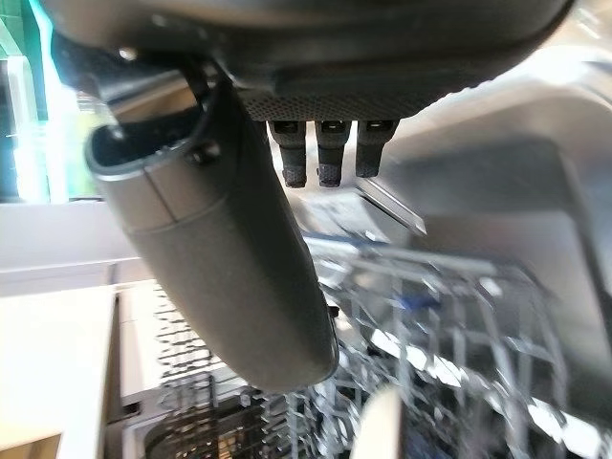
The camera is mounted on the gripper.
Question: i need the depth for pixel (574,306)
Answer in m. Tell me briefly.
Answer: Estimated at 0.232 meters.

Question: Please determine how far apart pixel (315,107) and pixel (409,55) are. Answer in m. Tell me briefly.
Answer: It's about 0.028 meters.

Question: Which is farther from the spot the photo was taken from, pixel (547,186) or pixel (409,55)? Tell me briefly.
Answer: Pixel (547,186) is deeper.

